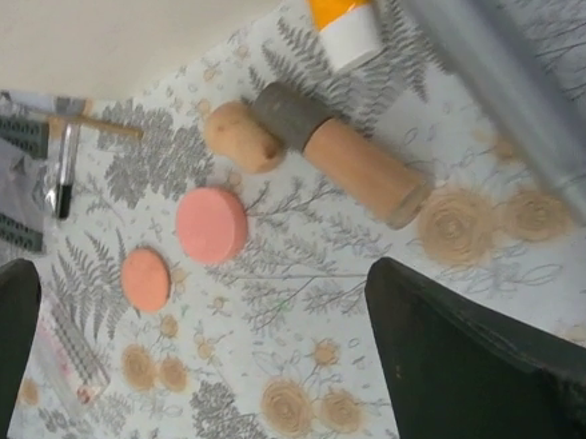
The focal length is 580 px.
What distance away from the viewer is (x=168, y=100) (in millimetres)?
438

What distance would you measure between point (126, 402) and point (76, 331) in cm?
8.3

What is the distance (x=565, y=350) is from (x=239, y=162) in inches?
11.81

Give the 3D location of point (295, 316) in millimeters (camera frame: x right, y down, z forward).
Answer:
(0, 66, 397)

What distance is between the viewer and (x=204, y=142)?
0.424 metres

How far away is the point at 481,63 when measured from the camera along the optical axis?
0.968 feet

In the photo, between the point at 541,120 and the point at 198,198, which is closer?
the point at 541,120

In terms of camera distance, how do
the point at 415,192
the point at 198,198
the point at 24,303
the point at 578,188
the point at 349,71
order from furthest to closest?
the point at 198,198 > the point at 349,71 > the point at 415,192 > the point at 578,188 > the point at 24,303

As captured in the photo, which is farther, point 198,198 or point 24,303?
point 198,198

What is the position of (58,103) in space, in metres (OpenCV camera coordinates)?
(-0.205, -0.101, 0.476)

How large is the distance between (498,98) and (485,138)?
0.034 metres

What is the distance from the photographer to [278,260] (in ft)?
1.311

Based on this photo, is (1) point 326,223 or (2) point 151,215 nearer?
(1) point 326,223

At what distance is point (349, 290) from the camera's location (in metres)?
0.375

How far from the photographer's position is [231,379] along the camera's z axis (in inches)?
16.95

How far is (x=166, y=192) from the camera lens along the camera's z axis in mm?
449

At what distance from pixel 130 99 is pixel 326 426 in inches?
11.41

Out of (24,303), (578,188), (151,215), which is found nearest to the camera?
(24,303)

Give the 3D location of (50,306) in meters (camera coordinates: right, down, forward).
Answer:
(-0.238, 0.086, 0.540)

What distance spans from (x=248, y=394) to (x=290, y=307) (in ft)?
0.255

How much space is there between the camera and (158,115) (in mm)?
446

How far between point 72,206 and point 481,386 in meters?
0.478

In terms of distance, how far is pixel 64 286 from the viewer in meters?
0.527
